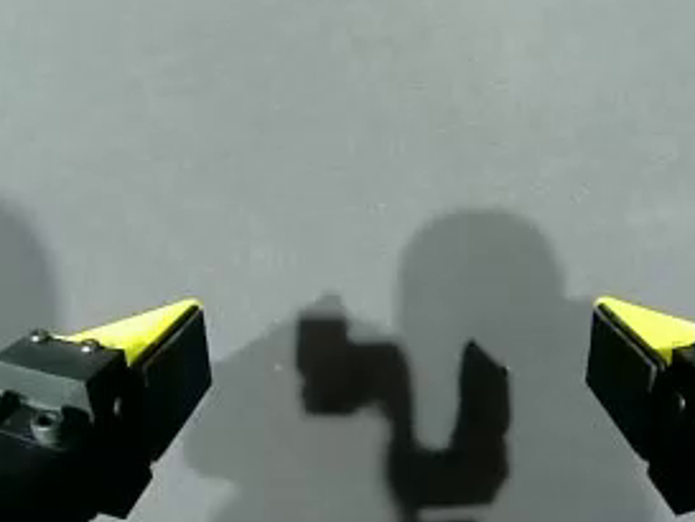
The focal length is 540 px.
From the lens, the spot at pixel (x=329, y=110) is about 9.8in away.
From the lens, the spot at pixel (x=678, y=138) is about 9.2in away.
From the viewpoint of this photo, the spot at pixel (x=271, y=426) is 9.2in away.
The distance from the camera to the spot at pixel (x=479, y=52) comes out to 9.8in.
